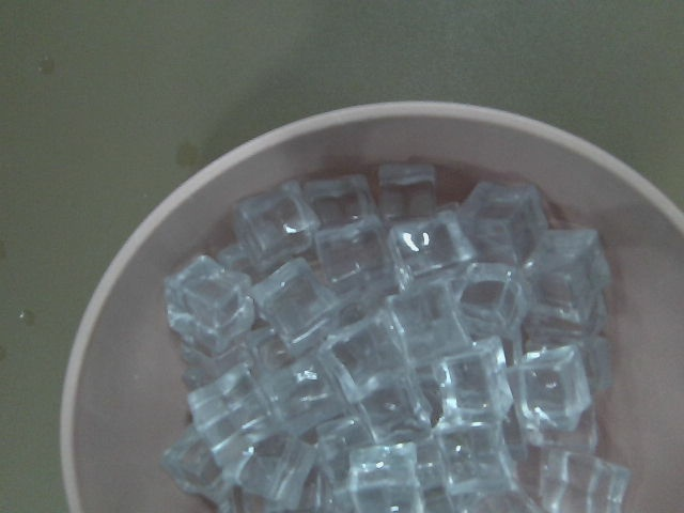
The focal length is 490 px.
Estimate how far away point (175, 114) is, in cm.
22.3
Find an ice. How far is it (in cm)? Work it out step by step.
Location: (407, 184)
Edge pixels: (406, 164), (408, 218)
Size in pixels = sqrt((408 - 406)**2 + (218 - 164)**2) = 54 px
True size ~ 1.9 cm
Distance = focal length * true size / size in pixels = 490 * 1.9 / 54 = 17.2 cm
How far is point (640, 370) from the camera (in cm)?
17.4
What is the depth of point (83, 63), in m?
0.221
